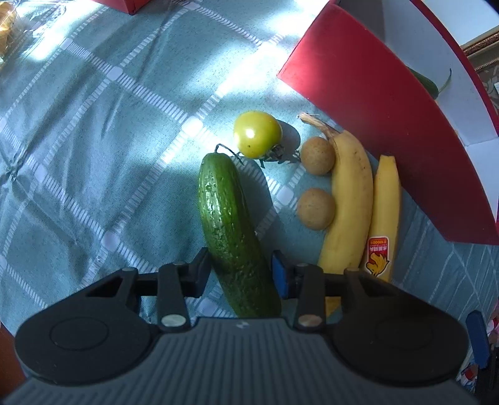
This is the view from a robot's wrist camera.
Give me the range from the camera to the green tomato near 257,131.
Approximately 14.9 cm
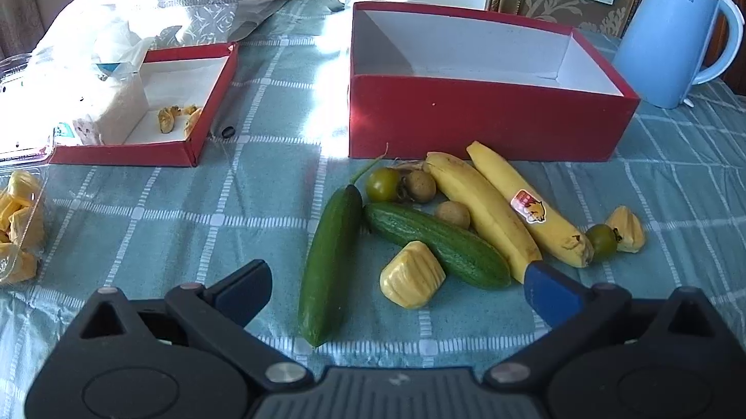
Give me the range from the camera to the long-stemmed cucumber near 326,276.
Approximately 25.8 cm
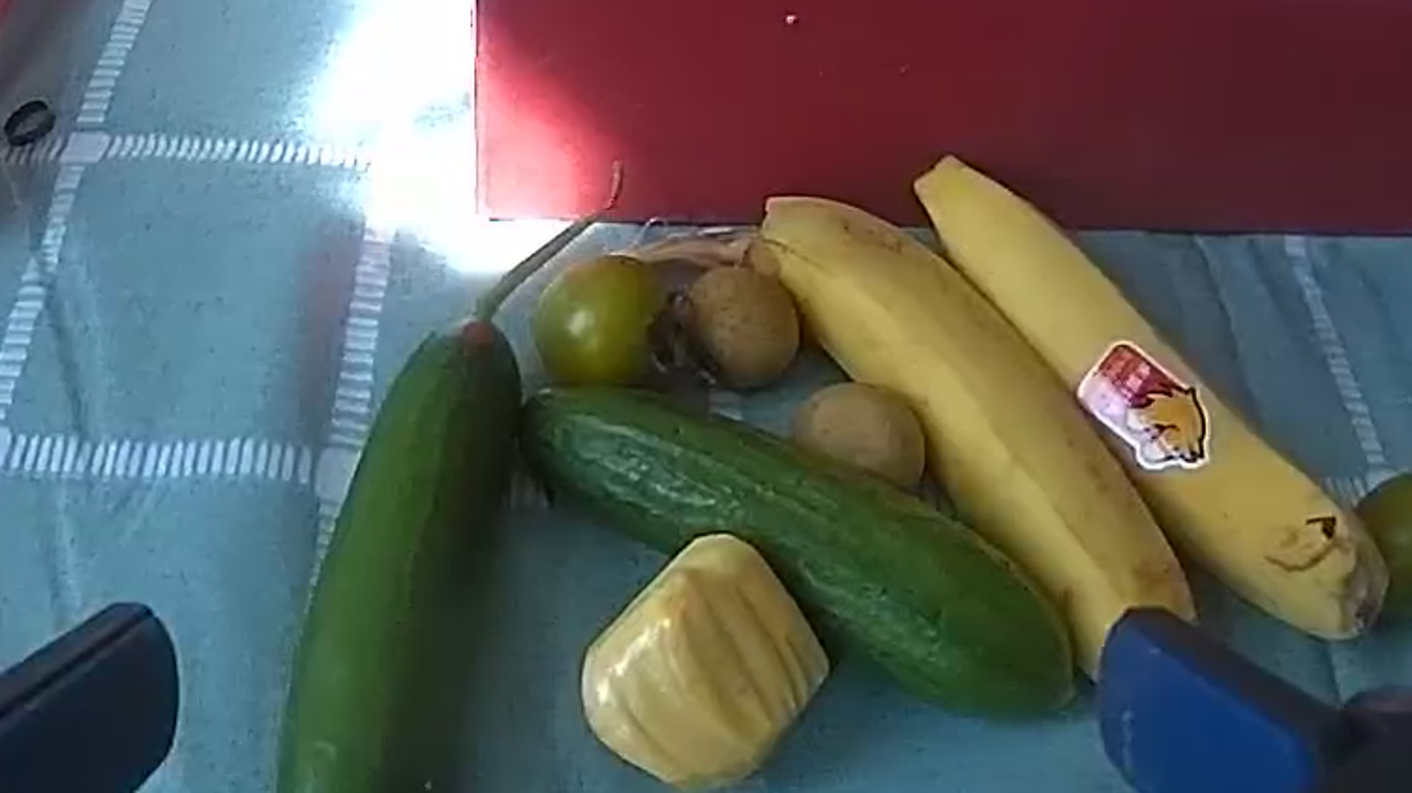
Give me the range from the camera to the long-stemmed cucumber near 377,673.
Approximately 25.0 cm
